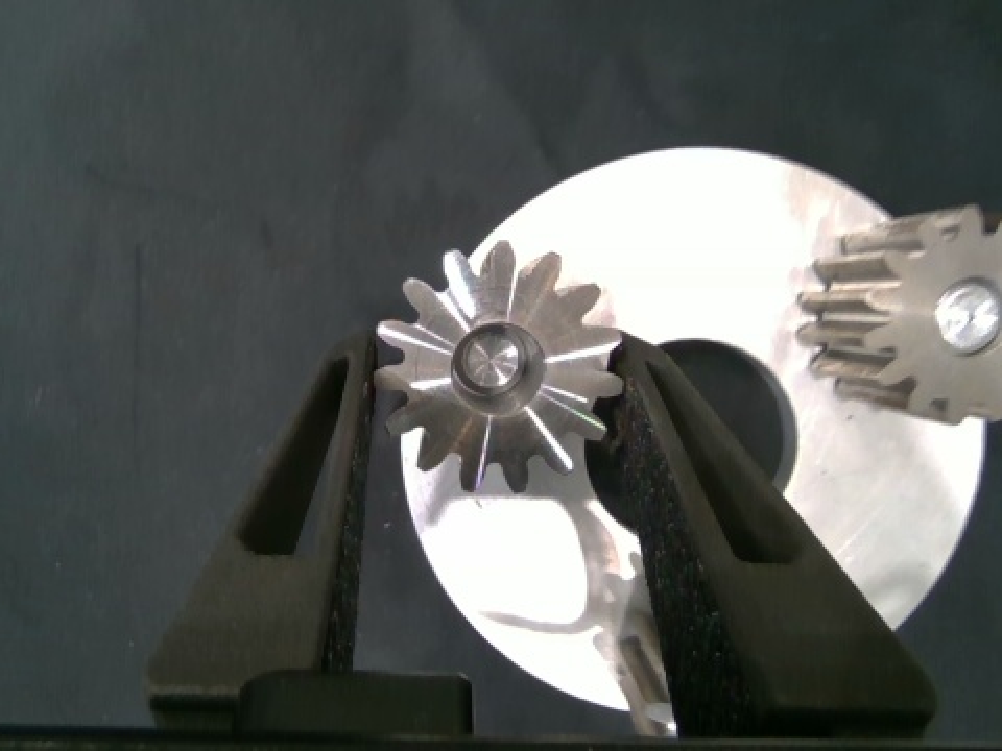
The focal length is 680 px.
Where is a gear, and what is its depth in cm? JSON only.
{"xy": [502, 376], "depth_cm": 11.4}
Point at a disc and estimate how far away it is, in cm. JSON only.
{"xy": [696, 228], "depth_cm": 15.6}
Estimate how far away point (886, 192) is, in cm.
16.3
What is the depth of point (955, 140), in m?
0.162
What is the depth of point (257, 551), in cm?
8.0
